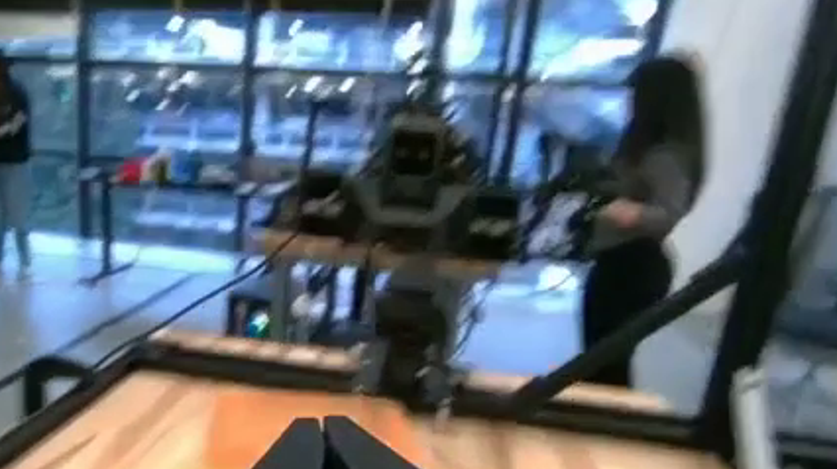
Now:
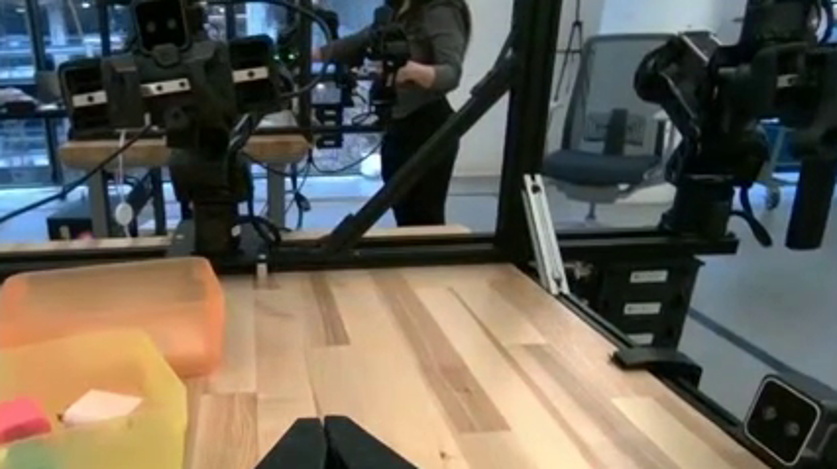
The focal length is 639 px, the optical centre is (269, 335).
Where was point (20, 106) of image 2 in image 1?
[220, 186]
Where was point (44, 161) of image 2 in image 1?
[226, 228]
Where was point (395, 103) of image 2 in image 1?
[594, 236]
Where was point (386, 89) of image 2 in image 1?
[585, 222]
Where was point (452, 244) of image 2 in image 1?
[647, 421]
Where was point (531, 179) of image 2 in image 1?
[748, 374]
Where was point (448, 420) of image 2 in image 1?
out of view
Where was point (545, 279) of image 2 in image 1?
out of view
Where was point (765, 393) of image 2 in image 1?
out of view
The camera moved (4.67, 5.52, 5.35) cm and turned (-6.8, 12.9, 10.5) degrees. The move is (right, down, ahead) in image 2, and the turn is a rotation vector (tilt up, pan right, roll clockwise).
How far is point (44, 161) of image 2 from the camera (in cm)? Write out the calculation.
In image 1: (226, 228)
Lens distortion: small
Corrected for the turn = (226, 228) rotated by (6.8, -12.9, -10.5) degrees = (46, 166)
Disparity in y = 166 - 161 = 5 px, too small to triangulate
Estimated depth: about 437.9 cm
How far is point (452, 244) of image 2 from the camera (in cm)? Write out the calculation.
In image 1: (647, 421)
Lens distortion: small
Corrected for the turn = (647, 421) rotated by (6.8, -12.9, -10.5) degrees = (474, 289)
Disparity in y = 289 - 244 = 45 px
Pixels from centre = 289 - 335 = -46 px
Depth = (focal length * move down - pixels from centre * move ahead) / disparity = (639 * 5.52 - (-46) * 5.35) / 45 = (3527.28 - (-246.1)) / 45 = 3773.38 / 45 = 83.9 cm
